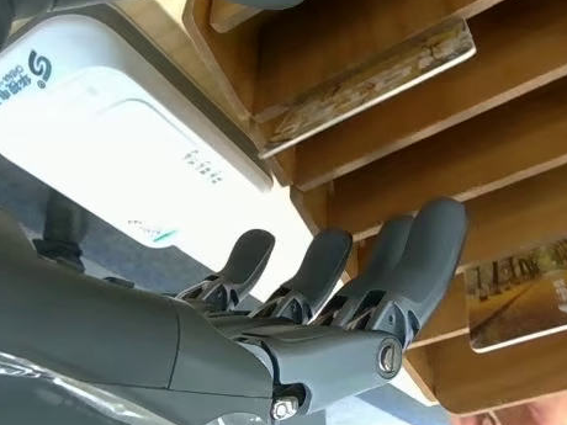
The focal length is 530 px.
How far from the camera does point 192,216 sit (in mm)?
278

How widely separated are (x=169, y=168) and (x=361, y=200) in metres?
0.11

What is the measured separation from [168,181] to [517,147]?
6.36 inches

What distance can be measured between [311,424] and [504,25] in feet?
3.74

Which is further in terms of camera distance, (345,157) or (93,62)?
(93,62)

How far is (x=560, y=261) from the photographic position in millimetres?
149

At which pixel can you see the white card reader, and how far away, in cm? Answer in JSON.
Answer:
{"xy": [112, 144], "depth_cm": 23.9}

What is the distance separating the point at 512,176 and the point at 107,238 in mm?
1592

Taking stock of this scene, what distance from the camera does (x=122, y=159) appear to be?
246 mm

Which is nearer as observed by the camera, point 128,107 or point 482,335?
point 482,335

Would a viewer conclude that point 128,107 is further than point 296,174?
Yes

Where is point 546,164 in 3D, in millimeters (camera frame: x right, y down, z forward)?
(77, -14, 148)

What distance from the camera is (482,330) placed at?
143 mm

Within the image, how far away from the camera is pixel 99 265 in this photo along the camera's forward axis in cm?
174.7

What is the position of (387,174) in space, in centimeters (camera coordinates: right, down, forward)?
(3.6, -1.3, 18.1)

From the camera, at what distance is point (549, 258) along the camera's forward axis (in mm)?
153

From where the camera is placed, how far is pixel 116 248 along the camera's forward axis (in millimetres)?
1667

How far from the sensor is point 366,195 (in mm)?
181
